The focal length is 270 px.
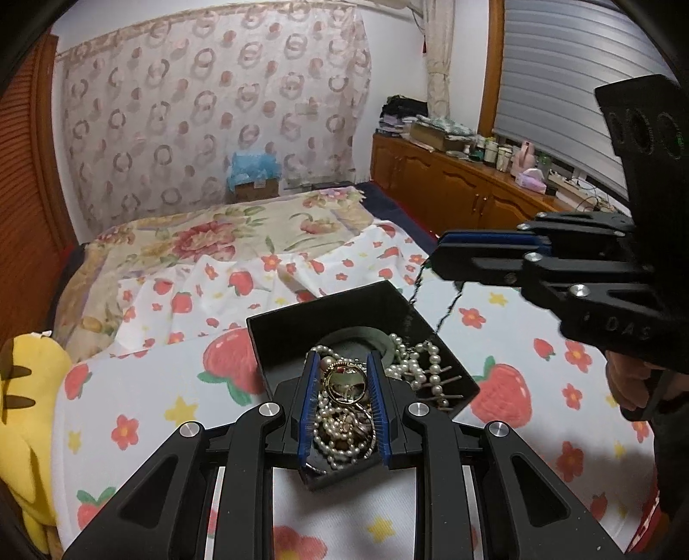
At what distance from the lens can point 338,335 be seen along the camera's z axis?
24.2cm

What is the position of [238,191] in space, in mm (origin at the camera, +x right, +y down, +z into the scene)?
(-692, -665, 1552)

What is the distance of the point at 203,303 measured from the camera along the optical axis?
0.610 metres

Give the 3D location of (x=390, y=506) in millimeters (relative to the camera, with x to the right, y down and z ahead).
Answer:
(33, 151, 141)

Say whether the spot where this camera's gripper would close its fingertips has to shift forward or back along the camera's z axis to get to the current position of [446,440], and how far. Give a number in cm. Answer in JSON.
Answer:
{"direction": "back", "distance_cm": 6.8}

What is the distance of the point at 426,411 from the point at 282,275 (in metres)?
0.653

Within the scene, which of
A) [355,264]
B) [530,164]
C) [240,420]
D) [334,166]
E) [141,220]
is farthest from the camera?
[334,166]

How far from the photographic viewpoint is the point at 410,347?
21.6 centimetres

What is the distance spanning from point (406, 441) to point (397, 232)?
94.8 centimetres

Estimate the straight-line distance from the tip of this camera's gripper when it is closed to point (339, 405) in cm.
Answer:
7.2

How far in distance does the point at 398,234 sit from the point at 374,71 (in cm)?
161.3

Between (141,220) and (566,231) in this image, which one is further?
(141,220)

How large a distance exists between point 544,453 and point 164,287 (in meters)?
0.888

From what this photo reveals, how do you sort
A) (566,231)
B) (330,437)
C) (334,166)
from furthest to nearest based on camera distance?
(334,166) > (330,437) > (566,231)

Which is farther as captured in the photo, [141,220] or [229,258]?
[141,220]

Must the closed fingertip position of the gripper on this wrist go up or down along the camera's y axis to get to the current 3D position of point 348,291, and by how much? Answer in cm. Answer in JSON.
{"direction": "up", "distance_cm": 3.6}

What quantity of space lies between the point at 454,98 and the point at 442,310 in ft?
6.783

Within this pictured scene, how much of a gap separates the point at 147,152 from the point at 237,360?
6.158 feet

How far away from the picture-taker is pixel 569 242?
10.3 cm

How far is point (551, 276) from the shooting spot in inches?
2.97

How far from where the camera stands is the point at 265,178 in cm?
164.3

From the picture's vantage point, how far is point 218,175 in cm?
161.9

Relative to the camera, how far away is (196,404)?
18.7cm

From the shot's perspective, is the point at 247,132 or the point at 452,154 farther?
the point at 247,132

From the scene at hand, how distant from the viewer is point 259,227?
1.005 m

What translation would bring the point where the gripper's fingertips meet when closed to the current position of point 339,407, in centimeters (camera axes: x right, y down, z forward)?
(-0.3, 5.0, 5.3)

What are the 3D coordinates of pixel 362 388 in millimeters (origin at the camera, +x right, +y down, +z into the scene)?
(14, 72, 192)
